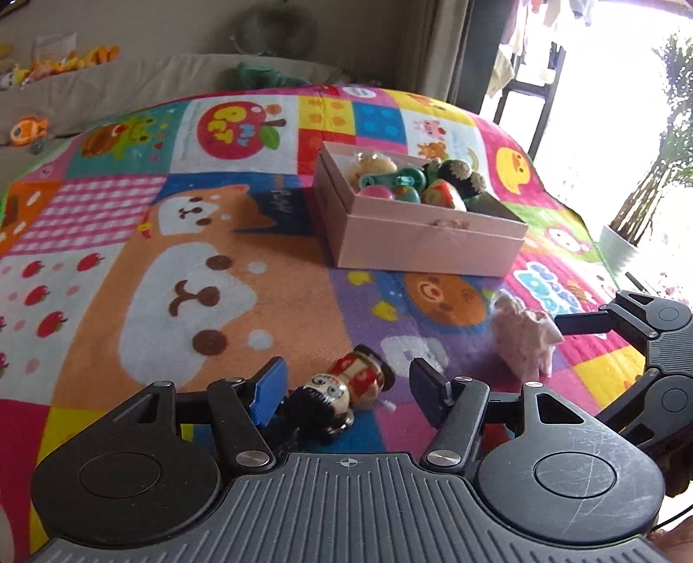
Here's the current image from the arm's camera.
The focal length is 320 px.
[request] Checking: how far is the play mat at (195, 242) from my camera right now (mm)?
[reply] 273 millimeters
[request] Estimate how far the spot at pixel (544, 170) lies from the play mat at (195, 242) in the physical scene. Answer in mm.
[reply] 3024 millimeters
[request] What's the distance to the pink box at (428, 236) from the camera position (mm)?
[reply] 280 millimeters
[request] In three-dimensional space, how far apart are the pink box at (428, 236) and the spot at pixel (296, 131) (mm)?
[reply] 328 millimeters
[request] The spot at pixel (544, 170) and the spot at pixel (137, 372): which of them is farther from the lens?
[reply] The spot at pixel (544, 170)
